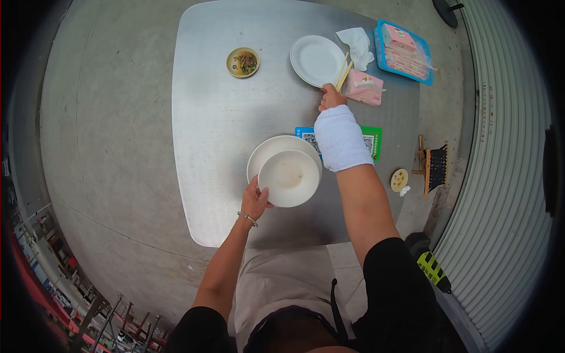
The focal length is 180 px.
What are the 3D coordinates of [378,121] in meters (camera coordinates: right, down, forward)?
(0.341, -0.176, 0.545)

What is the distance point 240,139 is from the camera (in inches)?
20.31

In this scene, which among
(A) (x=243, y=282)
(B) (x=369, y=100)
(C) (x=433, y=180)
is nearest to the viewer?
(B) (x=369, y=100)

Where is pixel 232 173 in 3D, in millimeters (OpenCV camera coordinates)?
(-145, 4, 552)

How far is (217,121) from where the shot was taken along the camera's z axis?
49.3 centimetres

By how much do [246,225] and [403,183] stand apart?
62.6 centimetres

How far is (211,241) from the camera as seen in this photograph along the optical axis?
0.627m

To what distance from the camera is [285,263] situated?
63.7 centimetres

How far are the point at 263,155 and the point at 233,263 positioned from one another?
0.301 metres

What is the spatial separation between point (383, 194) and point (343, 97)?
26.5 centimetres

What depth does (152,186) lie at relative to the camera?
1119 millimetres

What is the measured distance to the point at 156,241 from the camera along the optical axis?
1.240 meters

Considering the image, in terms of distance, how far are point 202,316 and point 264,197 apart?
0.334 metres

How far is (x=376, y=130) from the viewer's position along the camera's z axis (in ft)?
1.821

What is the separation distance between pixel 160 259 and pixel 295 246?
1.443 metres

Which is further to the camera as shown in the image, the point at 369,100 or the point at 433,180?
the point at 433,180

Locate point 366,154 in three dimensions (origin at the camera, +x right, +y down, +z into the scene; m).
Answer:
(0.176, -0.036, 0.336)

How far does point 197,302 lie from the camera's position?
0.262m

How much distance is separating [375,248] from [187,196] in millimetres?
562

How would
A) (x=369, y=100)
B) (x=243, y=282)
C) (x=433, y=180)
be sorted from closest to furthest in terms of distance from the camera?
(x=369, y=100) → (x=243, y=282) → (x=433, y=180)

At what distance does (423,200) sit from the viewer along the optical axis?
1276 millimetres

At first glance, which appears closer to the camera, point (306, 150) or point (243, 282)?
point (306, 150)
